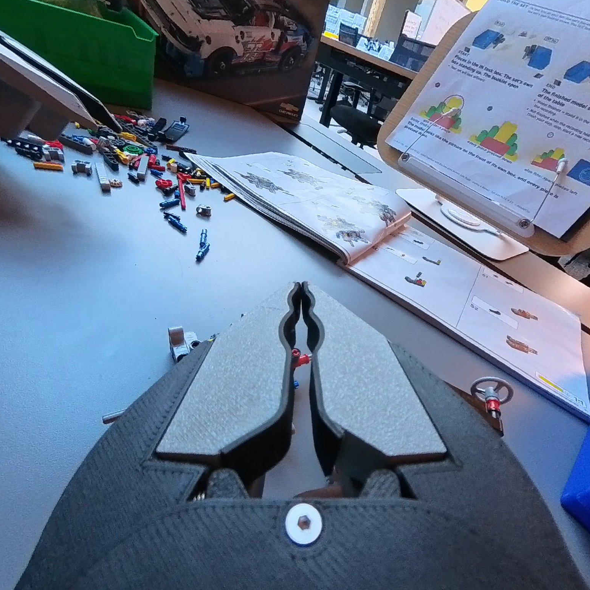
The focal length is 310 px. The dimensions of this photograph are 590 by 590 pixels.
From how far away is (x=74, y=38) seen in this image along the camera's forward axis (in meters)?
0.439

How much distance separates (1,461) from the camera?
0.138 metres

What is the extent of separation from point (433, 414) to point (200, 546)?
55 millimetres

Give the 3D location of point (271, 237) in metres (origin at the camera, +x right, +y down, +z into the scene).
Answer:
(-0.025, -0.063, 0.346)

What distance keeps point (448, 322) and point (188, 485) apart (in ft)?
0.993

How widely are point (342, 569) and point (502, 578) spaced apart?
2.3cm

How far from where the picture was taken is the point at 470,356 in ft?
0.929

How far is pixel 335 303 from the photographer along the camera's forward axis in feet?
0.379

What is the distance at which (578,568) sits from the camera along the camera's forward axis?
0.163m

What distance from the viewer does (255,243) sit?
32.9 cm

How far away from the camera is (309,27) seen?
668 millimetres

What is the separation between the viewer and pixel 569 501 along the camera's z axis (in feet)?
0.599

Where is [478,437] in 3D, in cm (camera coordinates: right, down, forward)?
(4.1, 3.2, 6.5)

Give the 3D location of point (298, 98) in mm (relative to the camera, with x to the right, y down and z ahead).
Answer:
(8, -455, 749)

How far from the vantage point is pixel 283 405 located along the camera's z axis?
0.073 metres
